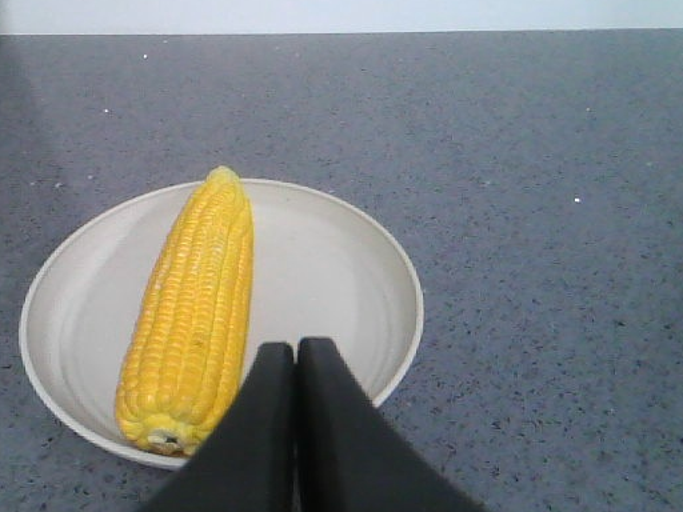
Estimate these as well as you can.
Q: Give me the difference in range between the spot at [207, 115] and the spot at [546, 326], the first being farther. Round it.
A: 16 cm.
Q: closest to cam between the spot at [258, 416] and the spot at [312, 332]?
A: The spot at [258, 416] is closest.
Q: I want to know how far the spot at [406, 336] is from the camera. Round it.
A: I'd estimate 33 cm.
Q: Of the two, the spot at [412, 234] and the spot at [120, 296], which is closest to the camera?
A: Going with the spot at [120, 296].
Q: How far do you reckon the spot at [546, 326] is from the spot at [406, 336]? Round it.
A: Looks like 8 cm.
